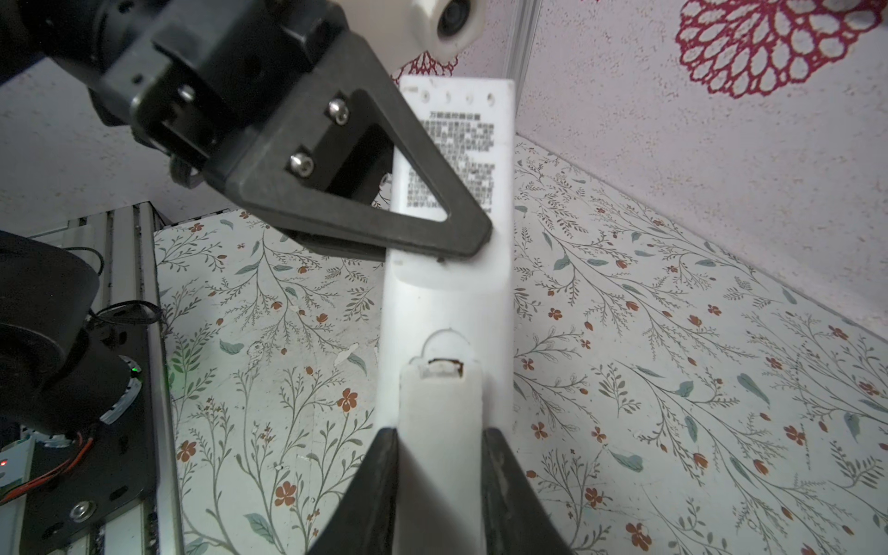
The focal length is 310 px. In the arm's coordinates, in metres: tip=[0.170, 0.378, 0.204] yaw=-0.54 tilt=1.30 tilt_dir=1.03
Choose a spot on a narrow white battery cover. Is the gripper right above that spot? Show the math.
Narrow white battery cover: pixel (442, 399)
Where the gripper would land: (437, 446)
Offset right in the picture ≈ 0.001 m
Offset up in the picture ≈ 0.005 m
Picture right, in the arm's axes = (cos(yaw), sin(yaw)) = (cos(-0.54), sin(-0.54)) = (0.858, -0.514)
Picture up, in the arm's axes = (-sin(yaw), cos(yaw)) = (0.514, 0.858)
Move = offset right × picture right + offset up × picture up = 0.001 × (0.858, -0.514) + 0.005 × (0.514, 0.858) = (0.003, 0.004) m
New position = tip + move = (0.170, 0.378) + (0.003, 0.004) = (0.173, 0.382) m
Length of the move = √(0.003² + 0.004²) = 0.005 m
Lined up (within 0.02 m)? 0.005 < 0.02, so yes
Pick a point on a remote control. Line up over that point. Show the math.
Remote control: pixel (451, 297)
Where the gripper would land: (437, 446)
Offset right in the picture ≈ 0.005 m
Offset up in the picture ≈ 0.039 m
Picture right, in the arm's axes = (cos(yaw), sin(yaw)) = (cos(-0.54), sin(-0.54)) = (0.858, -0.514)
Picture up, in the arm's axes = (-sin(yaw), cos(yaw)) = (0.514, 0.858)
Move = offset right × picture right + offset up × picture up = 0.005 × (0.858, -0.514) + 0.039 × (0.514, 0.858) = (0.024, 0.031) m
New position = tip + move = (0.170, 0.378) + (0.024, 0.031) = (0.194, 0.409) m
Length of the move = √(0.024² + 0.031²) = 0.039 m
Already lined up (within 0.02 m)? 0.039 ≥ 0.02, so no
